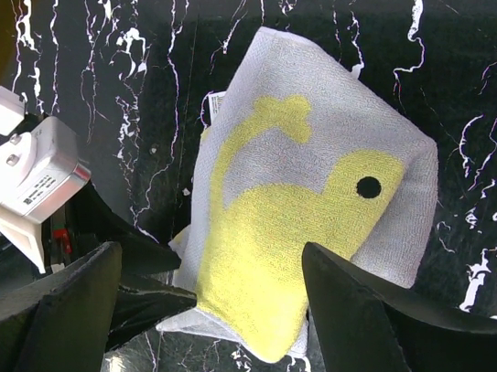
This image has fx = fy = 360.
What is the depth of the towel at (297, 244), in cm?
25.5
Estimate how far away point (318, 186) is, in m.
0.23
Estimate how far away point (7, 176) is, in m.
0.17
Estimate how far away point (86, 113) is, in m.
0.35
